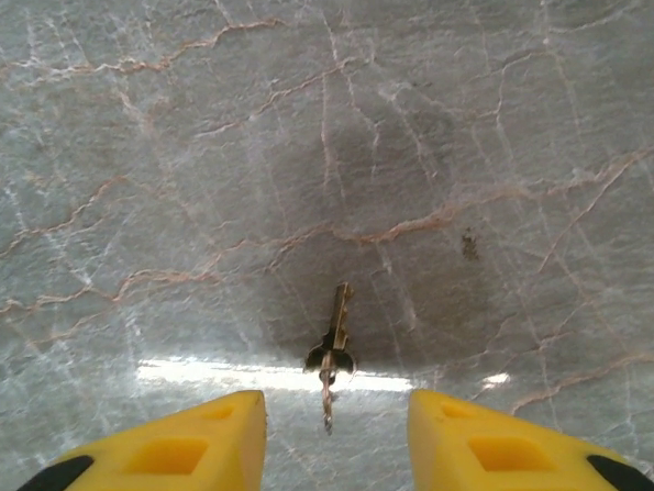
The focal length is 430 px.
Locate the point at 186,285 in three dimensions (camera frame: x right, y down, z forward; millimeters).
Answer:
(-38, 11, 116)

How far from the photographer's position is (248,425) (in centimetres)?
7.9

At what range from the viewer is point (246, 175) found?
0.355 ft

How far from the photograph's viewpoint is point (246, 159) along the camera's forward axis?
107 mm

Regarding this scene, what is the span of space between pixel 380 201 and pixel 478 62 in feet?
0.125

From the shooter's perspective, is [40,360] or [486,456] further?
[40,360]

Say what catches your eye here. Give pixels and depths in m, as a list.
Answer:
- key [335,337]: 0.113 m

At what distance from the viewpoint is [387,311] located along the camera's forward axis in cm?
11.0

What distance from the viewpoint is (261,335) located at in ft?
0.382

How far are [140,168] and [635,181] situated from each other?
12.0cm

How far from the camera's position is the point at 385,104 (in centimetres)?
10.0

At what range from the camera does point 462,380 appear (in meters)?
0.111

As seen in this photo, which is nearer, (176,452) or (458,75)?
(176,452)

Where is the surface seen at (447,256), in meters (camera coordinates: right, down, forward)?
(0.030, 0.003, 0.105)

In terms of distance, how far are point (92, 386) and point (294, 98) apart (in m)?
0.101

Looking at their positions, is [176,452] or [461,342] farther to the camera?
[461,342]

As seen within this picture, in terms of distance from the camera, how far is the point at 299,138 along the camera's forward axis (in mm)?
104
